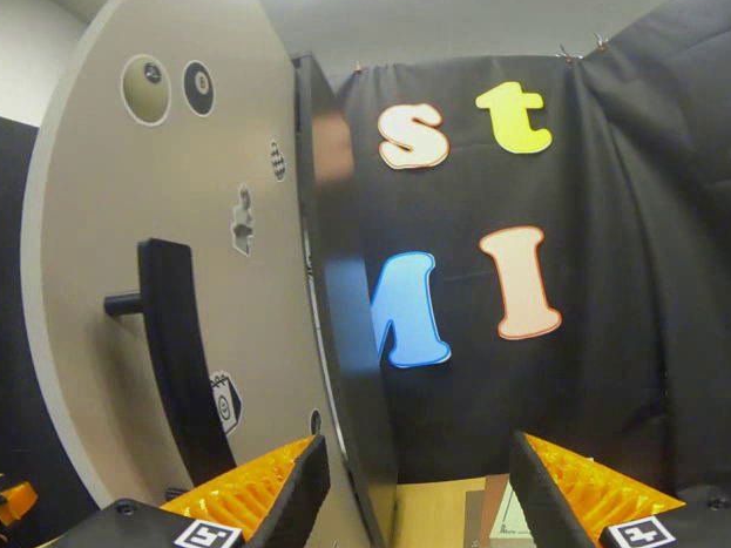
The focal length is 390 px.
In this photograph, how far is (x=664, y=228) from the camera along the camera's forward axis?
597 mm

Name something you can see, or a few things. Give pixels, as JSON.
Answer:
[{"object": "dark handle", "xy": [176, 357]}]

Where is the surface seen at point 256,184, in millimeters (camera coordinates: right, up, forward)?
(-96, 87, 307)

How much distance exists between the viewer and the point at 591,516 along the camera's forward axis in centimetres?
6.8

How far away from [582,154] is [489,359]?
611 mm

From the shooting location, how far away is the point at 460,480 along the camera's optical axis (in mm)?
693

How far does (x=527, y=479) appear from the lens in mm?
107

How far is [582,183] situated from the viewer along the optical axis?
0.76m

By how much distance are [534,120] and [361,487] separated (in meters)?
0.97

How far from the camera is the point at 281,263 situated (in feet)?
1.13

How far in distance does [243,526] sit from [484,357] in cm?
75.3

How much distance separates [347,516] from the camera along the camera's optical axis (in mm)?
359

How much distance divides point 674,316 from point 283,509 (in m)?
0.81

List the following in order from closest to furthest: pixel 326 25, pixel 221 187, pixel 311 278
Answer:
pixel 221 187 → pixel 311 278 → pixel 326 25

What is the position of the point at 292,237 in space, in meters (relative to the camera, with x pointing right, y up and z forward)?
(-0.076, 0.042, 0.380)

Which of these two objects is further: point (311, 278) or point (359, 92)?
point (359, 92)

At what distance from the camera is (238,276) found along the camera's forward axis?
26.5cm

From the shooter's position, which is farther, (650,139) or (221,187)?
(650,139)
